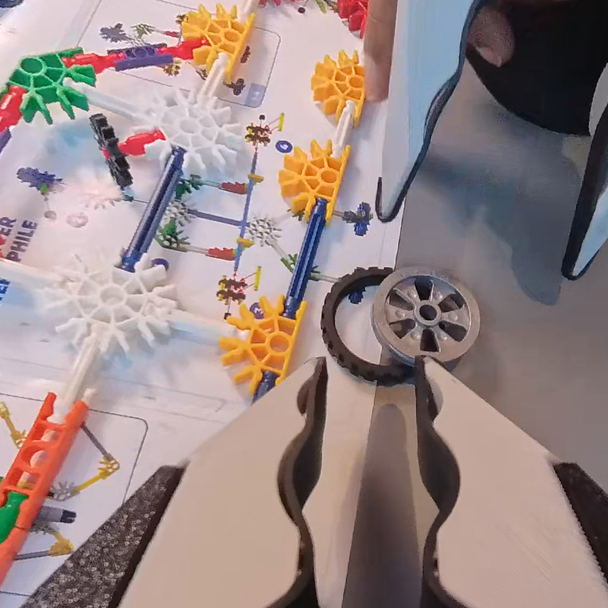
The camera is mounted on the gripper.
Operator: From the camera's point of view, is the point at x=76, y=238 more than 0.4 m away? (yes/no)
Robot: No.
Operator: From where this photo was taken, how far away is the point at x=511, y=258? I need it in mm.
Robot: 204
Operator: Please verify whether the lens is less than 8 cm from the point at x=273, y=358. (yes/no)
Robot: No.
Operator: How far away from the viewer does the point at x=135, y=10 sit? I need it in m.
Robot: 0.261
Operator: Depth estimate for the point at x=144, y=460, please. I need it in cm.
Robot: 15.6
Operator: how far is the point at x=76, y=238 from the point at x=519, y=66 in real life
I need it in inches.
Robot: 7.8
